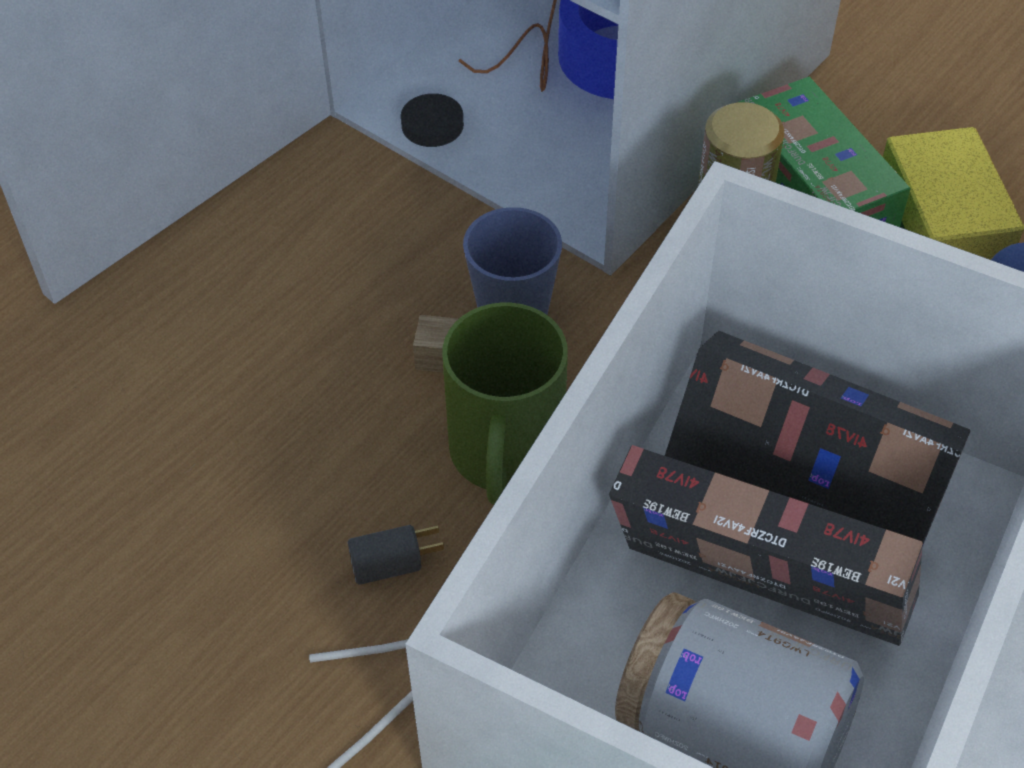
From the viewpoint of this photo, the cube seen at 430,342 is 104.9 cm away.
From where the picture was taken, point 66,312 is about 110.4 cm away.
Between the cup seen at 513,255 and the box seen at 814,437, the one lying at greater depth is the cup.
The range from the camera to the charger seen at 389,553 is 94.4 cm.
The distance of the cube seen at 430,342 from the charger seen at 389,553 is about 17.1 cm.
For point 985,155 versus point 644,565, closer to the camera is point 644,565.
